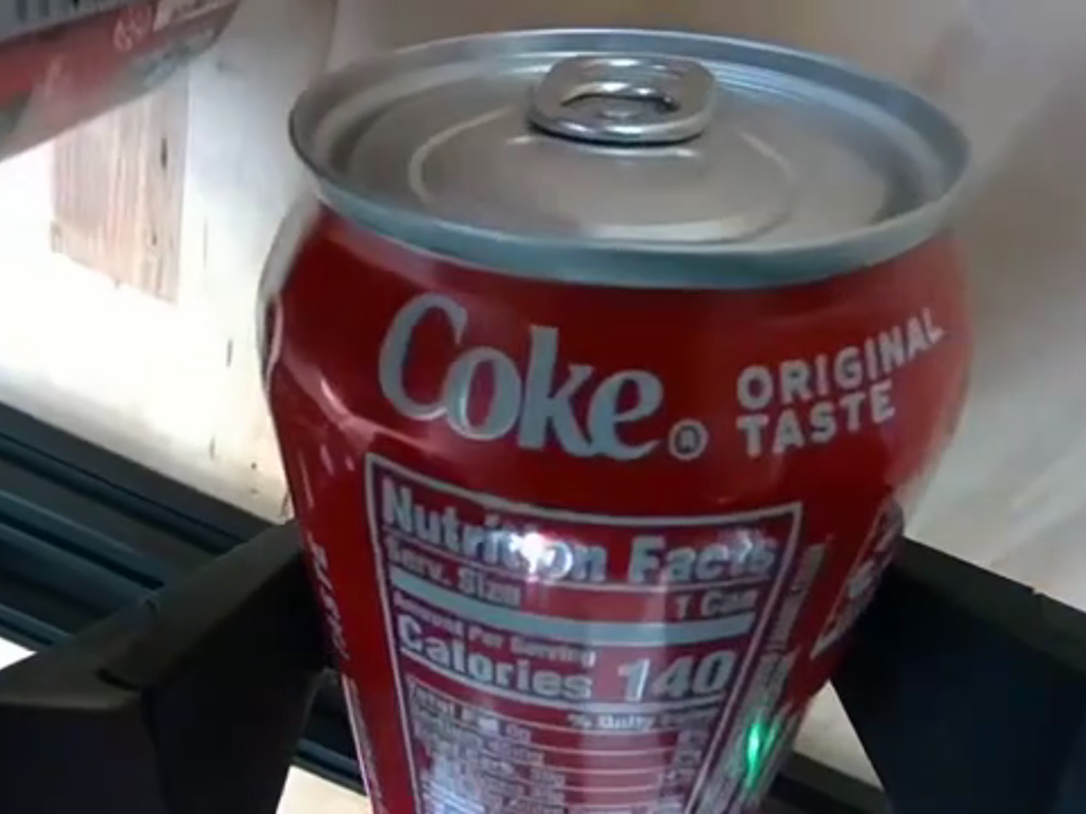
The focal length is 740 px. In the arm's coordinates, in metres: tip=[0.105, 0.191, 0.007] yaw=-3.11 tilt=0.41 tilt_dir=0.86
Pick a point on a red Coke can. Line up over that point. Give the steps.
Red Coke can: pixel (616, 430)
Spot straight below the gripper: (574, 540)
Error right in the image ≈ 0.007 m
Error up in the image ≈ 0.047 m
Image right, in the arm's axes = (cos(yaw), sin(yaw)) = (cos(-3.11), sin(-3.11)) = (-1.000, -0.032)
Image up, in the arm's axes = (-sin(yaw), cos(yaw)) = (0.032, -1.000)
Move = error right × image right + error up × image up = 0.007 × (-1.000, -0.032) + 0.047 × (0.032, -1.000) = (-0.005, -0.047) m
Target = tip + move = (0.105, 0.191) + (-0.005, -0.047) = (0.100, 0.144) m
Length of the move = √((-0.005)² + (-0.047)²) = 0.047 m
Lined up before moving (within 0.02 m)? 0.047 ≥ 0.02, so no
